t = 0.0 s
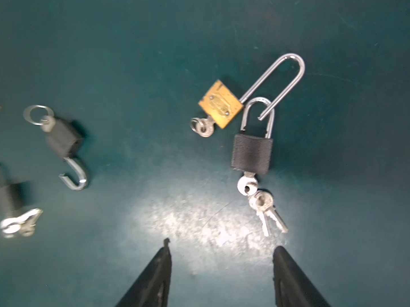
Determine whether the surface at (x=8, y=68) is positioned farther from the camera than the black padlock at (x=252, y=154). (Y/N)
Y
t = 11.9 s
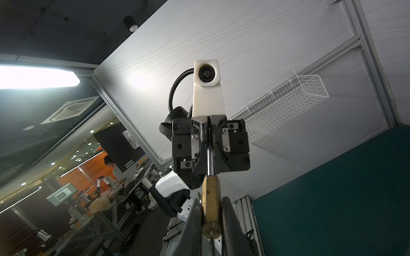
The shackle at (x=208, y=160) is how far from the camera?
roughly 122 mm
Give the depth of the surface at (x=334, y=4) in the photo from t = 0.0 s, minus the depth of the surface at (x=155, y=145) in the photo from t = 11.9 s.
-615 mm
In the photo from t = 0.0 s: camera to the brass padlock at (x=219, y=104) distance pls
roughly 157 mm
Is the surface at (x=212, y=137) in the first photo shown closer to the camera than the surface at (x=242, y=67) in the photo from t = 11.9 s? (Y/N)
Y
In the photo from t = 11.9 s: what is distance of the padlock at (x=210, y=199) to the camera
roughly 80 mm
